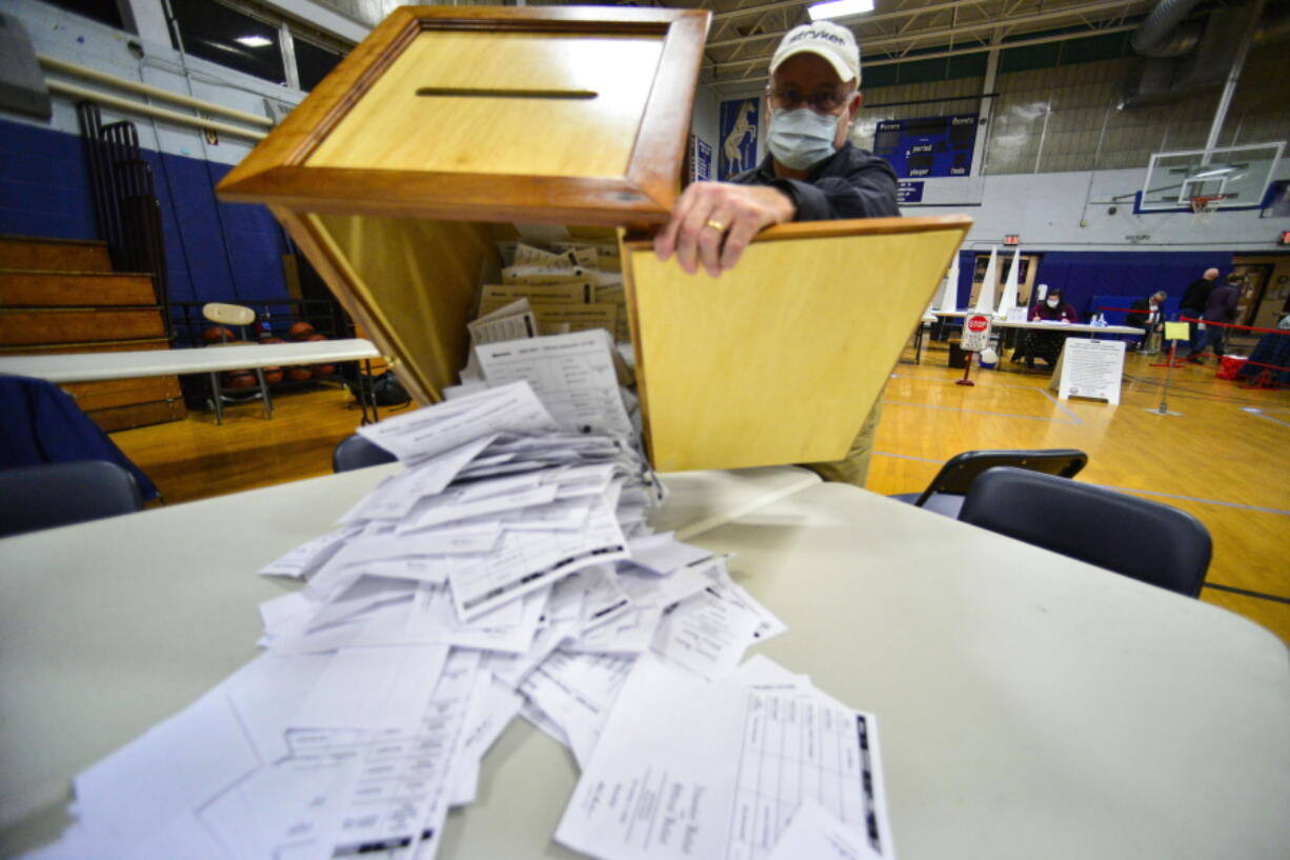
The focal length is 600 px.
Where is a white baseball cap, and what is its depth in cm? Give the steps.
Location: (822, 46)
Endpoints: (781, 41), (860, 55)
Span in pixels = sqrt((860 - 781)^2 + (55 - 41)^2) = 80 px
True span ≈ 14.2 cm
Depth = focal length * true span / span in pixels = 600 * 14.2 / 80 = 106.5 cm
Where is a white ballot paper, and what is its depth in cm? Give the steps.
Location: (721, 770)
Endpoints: (580, 780), (877, 759)
Span in pixels = sqrt((877 - 580)^2 + (780 - 759)^2) = 298 px
True span ≈ 24.4 cm
Depth = focal length * true span / span in pixels = 600 * 24.4 / 298 = 49.1 cm
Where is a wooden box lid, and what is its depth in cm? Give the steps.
Location: (781, 337)
Endpoints: (644, 412), (969, 226)
Span in pixels = sqrt((969 - 644)^2 + (412 - 226)^2) = 374 px
True span ≈ 41.7 cm
Depth = focal length * true span / span in pixels = 600 * 41.7 / 374 = 66.9 cm
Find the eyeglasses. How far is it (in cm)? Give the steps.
Location: (812, 100)
Endpoints: (770, 98), (846, 100)
Span in pixels = sqrt((846 - 770)^2 + (100 - 98)^2) = 76 px
True span ≈ 14.0 cm
Depth = focal length * true span / span in pixels = 600 * 14.0 / 76 = 110.5 cm
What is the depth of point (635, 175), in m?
0.517
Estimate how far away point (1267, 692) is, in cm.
55.6
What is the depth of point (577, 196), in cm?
51.0
